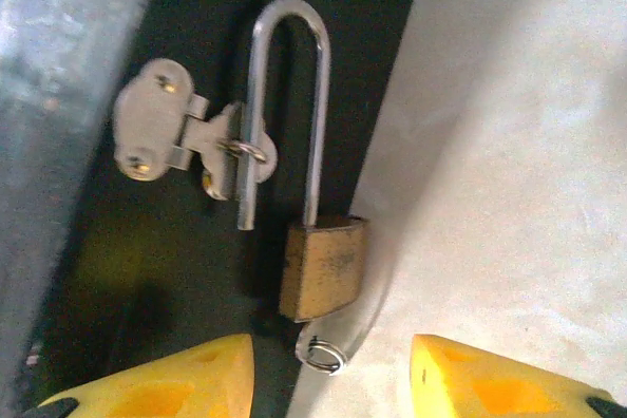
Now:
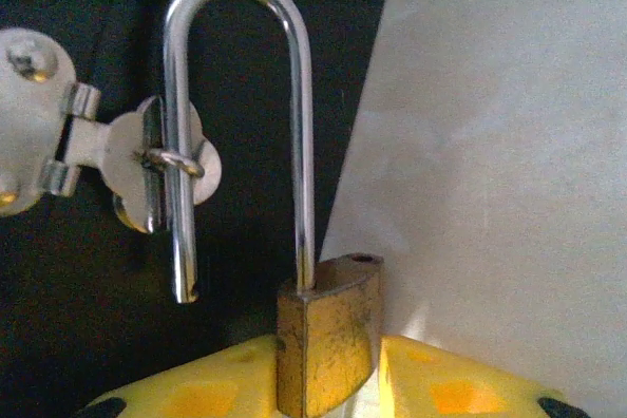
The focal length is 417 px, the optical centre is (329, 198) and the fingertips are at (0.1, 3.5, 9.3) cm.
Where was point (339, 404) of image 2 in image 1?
[322, 316]
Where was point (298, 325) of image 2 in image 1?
[300, 248]
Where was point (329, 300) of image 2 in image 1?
[324, 234]
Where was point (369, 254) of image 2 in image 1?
[363, 217]
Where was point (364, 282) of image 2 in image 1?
[351, 230]
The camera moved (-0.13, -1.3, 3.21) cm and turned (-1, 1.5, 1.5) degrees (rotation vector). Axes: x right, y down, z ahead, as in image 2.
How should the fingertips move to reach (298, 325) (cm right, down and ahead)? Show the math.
Same point in image 1: (300, 248)
Lens distortion: small
Without the rotation = (300, 248) rotated by (1, -1.5, -1.5) degrees = (290, 242)
Disparity in y = 242 − 325 = -83 px
Pixels from centre = 242 − 198 = 44 px
Depth = (focal length × move down − pixels from centre × move ahead) ÷ disparity = (417 × (-1.3) − 44 × 3.21) ÷ (-83) = (-542.1 − 141.24) ÷ (-83) = -683.34 ÷ (-83) = 8.2 cm
Right of the camera = (x − centre x) × depth ÷ focal length = (298 − 329) × 8.2 ÷ 417 = -0.6 cm
Down from the camera = (y − centre y) × depth ÷ focal length = (325 − 198) × 8.2 ÷ 417 = 2.5 cm
Offset = (right, down, depth) − fingertips = (-0.6, 2.5, 8.2) − (0.1, 3.5, 9.3) = (-0.7, -1.0, -1.1) cm
Between the fingers? maybe
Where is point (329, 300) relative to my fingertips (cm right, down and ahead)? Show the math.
Same point in image 1: (324, 234)
Lens distortion: small
Without the rotation = (324, 234) rotated by (1, -1.5, -1.5) degrees = (314, 227)
Disparity in y = 227 − 300 = -73 px
Pixels from centre = 227 − 198 = 29 px
Depth = (focal length × move down − pixels from centre × move ahead) ÷ disparity = (417 × (-1.3) − 29 × 3.21) ÷ (-73) = (-542.1 − 93.09) ÷ (-73) = -635.19 ÷ (-73) = 8.7 cm
Right of the camera = (x − centre x) × depth ÷ focal length = (329 − 329) × 8.7 ÷ 417 = 0.0 cm
Down from the camera = (y − centre y) × depth ÷ focal length = (300 − 198) × 8.7 ÷ 417 = 2.1 cm
Offset = (right, down, depth) − fingertips = (0.0, 2.1, 8.7) − (0.1, 3.5, 9.3) = (-0.1, -1.4, -0.6) cm
Between the fingers? maybe
